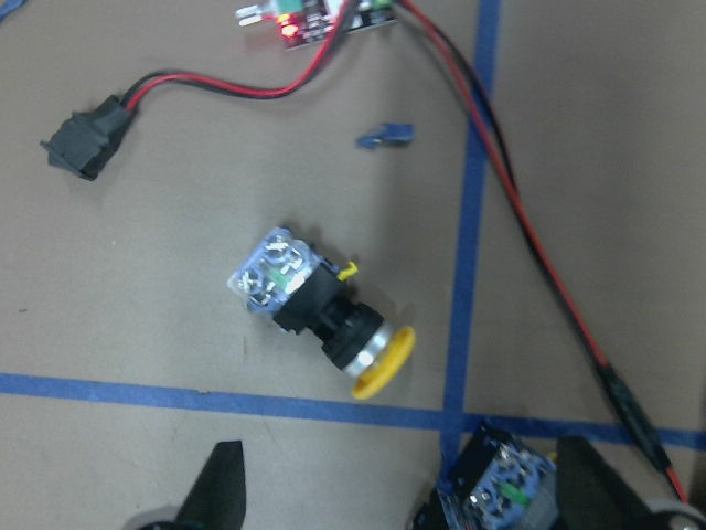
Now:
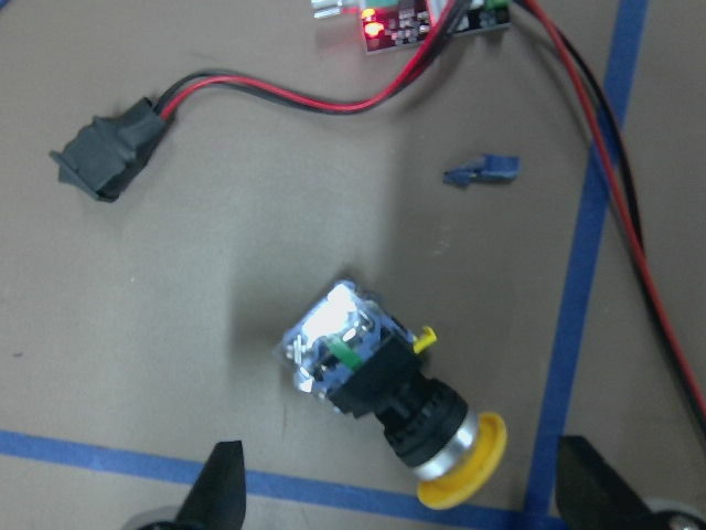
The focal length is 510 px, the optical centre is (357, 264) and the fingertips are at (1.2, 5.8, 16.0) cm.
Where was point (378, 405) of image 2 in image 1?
[312, 322]
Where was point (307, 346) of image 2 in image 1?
[253, 279]
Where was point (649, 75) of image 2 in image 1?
[508, 55]
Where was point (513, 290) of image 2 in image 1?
[418, 230]
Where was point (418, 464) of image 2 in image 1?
[346, 364]
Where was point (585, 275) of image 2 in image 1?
[474, 215]
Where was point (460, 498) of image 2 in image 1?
[378, 386]
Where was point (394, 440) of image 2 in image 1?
[327, 348]
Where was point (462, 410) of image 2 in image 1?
[379, 321]
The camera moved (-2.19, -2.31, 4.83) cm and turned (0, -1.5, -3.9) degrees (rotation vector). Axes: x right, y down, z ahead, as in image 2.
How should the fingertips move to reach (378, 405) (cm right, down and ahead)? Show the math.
Same point in image 1: (312, 322)
Lens distortion: small
Corrected for the turn = (312, 322) rotated by (0, 1.5, 3.9) degrees = (322, 319)
Shift in y = 319 − 405 = -86 px
Pixels from centre = 319 − 264 = 55 px
Depth = (focal length × move down − pixels from centre × move ahead) ÷ shift = (510 × (-2.31) − 55 × 4.83) ÷ (-86) = (-1178.1 − 265.65) ÷ (-86) = -1443.75 ÷ (-86) = 16.8 cm
Right of the camera = (x − centre x) × depth ÷ focal length = (378 − 357) × 16.8 ÷ 510 = 0.7 cm
Down from the camera = (y − centre y) × depth ÷ focal length = (405 − 264) × 16.8 ÷ 510 = 4.6 cm
Offset = (right, down, depth) − fingertips = (0.7, 4.6, 16.8) − (1.2, 5.8, 16.0) = (-0.5, -1.2, 0.8) cm
Is that point where the fingertips would close? maybe
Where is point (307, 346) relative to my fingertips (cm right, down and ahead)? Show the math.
Same point in image 1: (253, 279)
Lens distortion: small
Corrected for the turn = (253, 279) rotated by (0, 1.5, 3.9) degrees = (266, 272)
Shift in y = 272 − 346 = -74 px
Pixels from centre = 272 − 264 = 8 px
Depth = (focal length × move down − pixels from centre × move ahead) ÷ shift = (510 × (-2.31) − 8 × 4.83) ÷ (-74) = (-1178.1 − 38.64) ÷ (-74) = -1216.74 ÷ (-74) = 16.4 cm
Right of the camera = (x − centre x) × depth ÷ focal length = (307 − 357) × 16.4 ÷ 510 = -1.6 cm
Down from the camera = (y − centre y) × depth ÷ focal length = (346 − 264) × 16.4 ÷ 510 = 2.6 cm
Offset = (right, down, depth) − fingertips = (-1.6, 2.6, 16.4) − (1.2, 5.8, 16.0) = (-2.8, -3.2, 0.4) cm
Is that point where the fingertips would close? no
